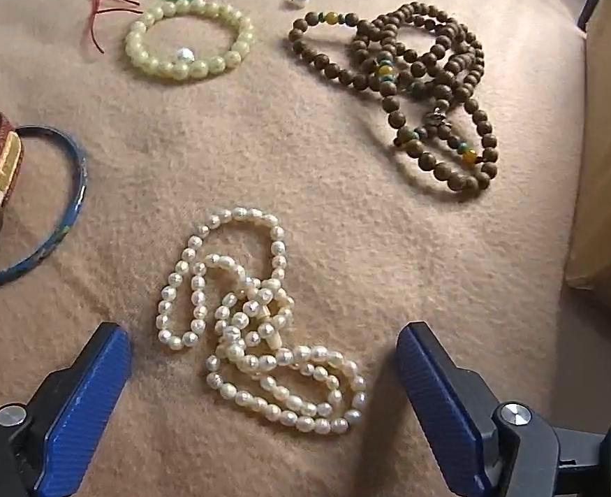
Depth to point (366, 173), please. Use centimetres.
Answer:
14.9 centimetres
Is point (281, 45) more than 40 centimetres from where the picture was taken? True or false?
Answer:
false
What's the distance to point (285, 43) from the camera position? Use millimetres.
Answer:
177 millimetres
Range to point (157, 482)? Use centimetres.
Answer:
9.6 centimetres
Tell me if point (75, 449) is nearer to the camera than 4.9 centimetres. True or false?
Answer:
false
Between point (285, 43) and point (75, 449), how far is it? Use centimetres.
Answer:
17.4 centimetres
